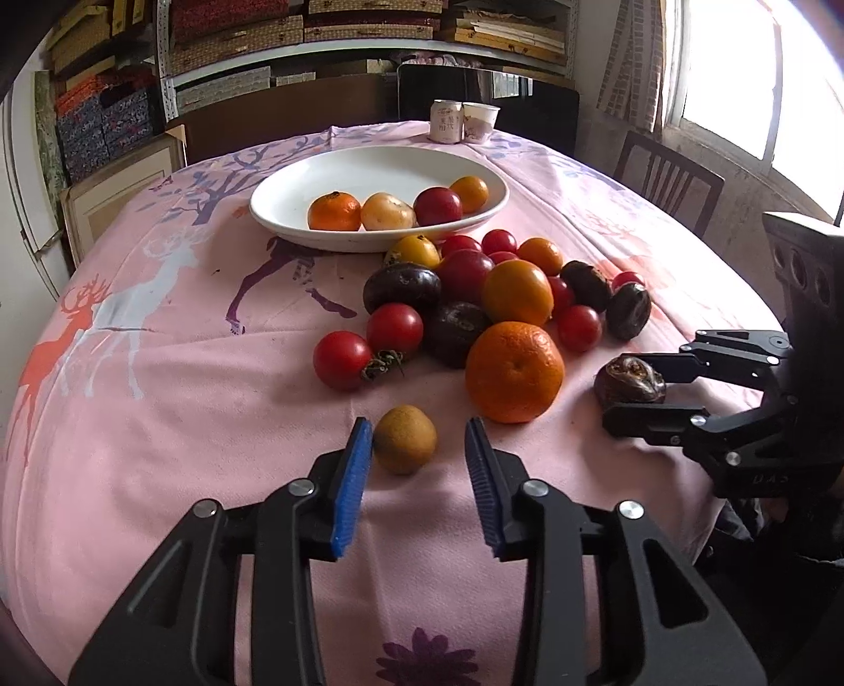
- If the small tan fruit at (405, 434) and the dark brown chestnut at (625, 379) traded places, would the small tan fruit at (405, 434) end up to the right or left of the dark brown chestnut?
- Right.
- If you read the photo like a line of Hebrew text, does the dark brown chestnut come before or after the middle?
- Before.
